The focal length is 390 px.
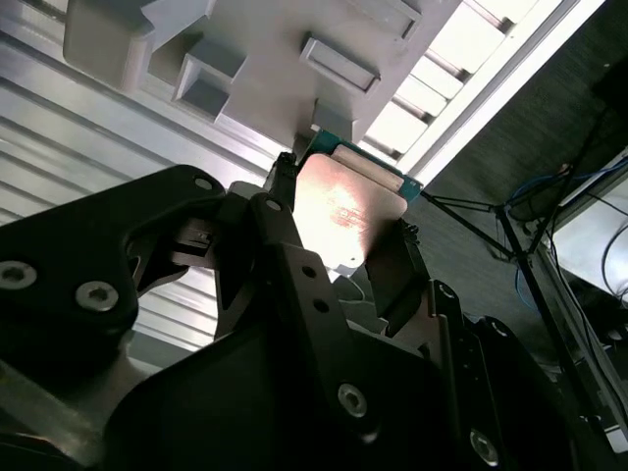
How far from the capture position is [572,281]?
58.46 inches

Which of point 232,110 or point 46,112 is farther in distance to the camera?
point 46,112

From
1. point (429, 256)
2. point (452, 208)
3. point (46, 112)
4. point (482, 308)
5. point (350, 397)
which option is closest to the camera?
point (350, 397)

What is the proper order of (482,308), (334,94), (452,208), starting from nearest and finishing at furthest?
(334,94), (452,208), (482,308)

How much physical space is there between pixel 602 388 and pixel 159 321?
1040 millimetres

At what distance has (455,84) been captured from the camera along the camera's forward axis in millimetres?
290

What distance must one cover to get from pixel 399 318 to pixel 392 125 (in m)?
0.22

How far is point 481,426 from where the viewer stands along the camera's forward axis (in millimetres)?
71

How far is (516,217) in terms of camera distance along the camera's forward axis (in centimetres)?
133.0

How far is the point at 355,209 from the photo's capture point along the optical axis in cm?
14.5

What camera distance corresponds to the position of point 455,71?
28.5 centimetres

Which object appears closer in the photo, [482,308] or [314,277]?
[314,277]

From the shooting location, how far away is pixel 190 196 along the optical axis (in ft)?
0.32

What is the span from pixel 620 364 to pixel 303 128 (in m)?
2.10

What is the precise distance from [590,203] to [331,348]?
1376 millimetres

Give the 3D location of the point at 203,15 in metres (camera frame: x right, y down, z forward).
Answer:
(-0.074, -0.148, 0.262)

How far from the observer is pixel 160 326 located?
53.4 centimetres

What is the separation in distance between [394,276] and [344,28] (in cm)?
20.1

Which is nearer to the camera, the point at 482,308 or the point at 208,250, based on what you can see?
the point at 208,250

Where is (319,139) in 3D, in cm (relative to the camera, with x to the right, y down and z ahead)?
(0.2, -3.2, 13.3)

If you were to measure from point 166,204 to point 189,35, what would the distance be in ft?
0.78

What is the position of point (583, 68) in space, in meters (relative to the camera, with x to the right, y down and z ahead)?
(0.724, -0.442, 1.027)

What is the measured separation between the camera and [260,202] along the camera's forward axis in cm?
10.6
